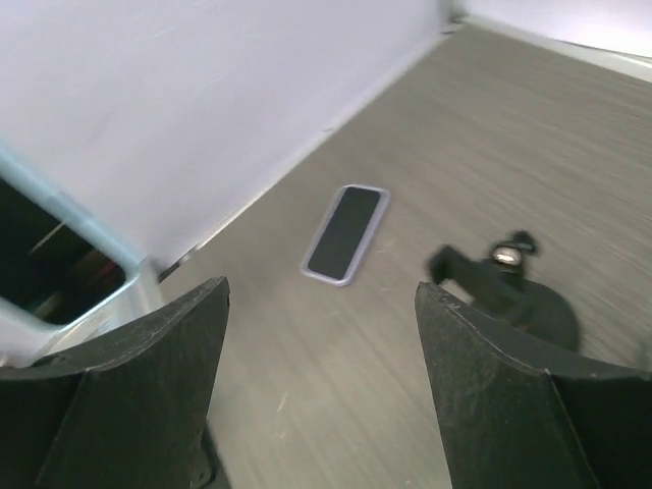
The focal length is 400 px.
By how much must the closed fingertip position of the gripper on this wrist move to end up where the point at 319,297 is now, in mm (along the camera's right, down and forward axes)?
(-8, 54, 384)

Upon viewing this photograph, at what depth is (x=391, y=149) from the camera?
611mm

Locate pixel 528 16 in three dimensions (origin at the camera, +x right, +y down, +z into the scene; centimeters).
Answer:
(31.7, -35.9, 62.4)

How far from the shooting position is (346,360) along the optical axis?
0.474 meters

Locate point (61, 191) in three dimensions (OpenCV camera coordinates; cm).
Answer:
(-39.2, -7.8, 58.3)

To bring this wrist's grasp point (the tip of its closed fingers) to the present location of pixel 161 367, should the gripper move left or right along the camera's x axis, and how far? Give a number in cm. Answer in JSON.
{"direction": "left", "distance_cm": 3.6}

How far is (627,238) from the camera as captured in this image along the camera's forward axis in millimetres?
412

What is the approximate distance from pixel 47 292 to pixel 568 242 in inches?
30.58

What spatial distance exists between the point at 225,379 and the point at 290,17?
1.756ft

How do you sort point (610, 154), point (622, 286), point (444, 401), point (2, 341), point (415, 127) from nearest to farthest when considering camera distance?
point (444, 401), point (622, 286), point (610, 154), point (415, 127), point (2, 341)

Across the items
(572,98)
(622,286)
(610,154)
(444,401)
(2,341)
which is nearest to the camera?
(444,401)

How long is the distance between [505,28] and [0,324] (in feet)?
3.186

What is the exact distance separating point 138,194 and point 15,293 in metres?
0.254

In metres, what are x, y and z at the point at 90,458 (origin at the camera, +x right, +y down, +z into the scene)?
(-0.040, 0.037, 0.067)

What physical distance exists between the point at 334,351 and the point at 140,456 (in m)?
0.416

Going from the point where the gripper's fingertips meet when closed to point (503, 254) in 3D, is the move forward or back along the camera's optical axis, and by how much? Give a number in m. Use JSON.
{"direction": "forward", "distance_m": 0.127}

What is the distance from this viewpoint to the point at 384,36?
0.702m

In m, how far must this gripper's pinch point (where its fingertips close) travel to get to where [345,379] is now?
0.345

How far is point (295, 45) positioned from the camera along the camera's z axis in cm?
63.1

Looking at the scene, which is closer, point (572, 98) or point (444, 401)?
point (444, 401)

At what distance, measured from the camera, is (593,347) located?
0.378 m

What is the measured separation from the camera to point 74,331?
2.324 feet

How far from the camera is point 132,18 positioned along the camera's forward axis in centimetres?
50.1

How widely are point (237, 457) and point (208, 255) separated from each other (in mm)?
318

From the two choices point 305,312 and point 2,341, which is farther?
point 2,341

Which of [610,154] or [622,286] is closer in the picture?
[622,286]

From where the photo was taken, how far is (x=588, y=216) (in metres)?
0.440
